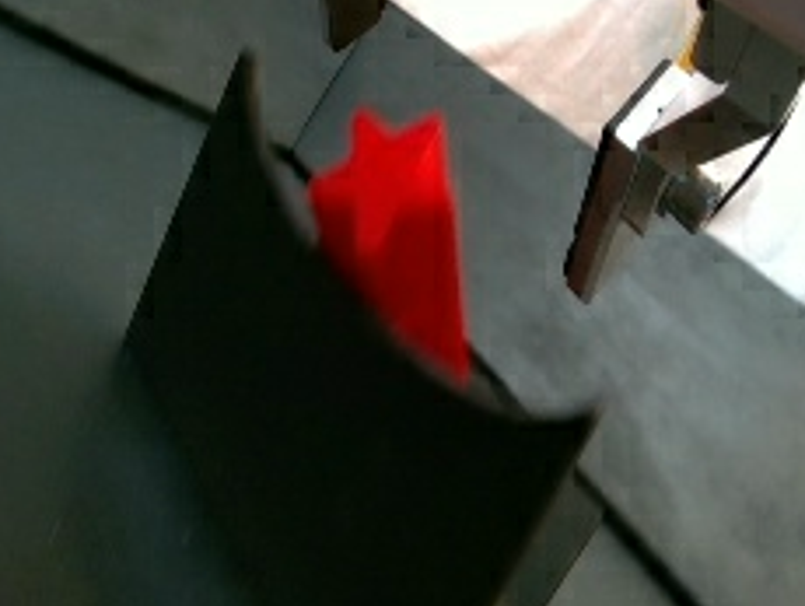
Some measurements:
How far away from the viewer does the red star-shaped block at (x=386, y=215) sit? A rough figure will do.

120 mm

